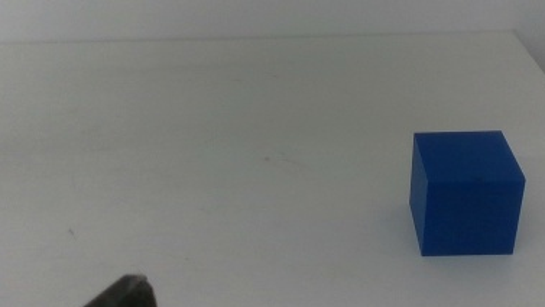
Operator: is the point at [292, 287] behind the point at [289, 175] depth-wise
Robot: no
Operator: Please tell me whether the blue cube at [466, 193] or the point at [19, 115] is farther from the camera.
Robot: the point at [19, 115]
Operator: Give me the depth of the point at [81, 86].
Robot: 0.562 metres
Operator: Is the point at [148, 223] farther from the camera than the point at [19, 3]?
Robot: no
Operator: Distance of the point at [354, 288] from the lens?
Robot: 0.344 metres
Operator: What's the as-the-crow-flies distance from the point at [292, 287] to the blue cube at [466, 193]?
Robot: 0.104 metres
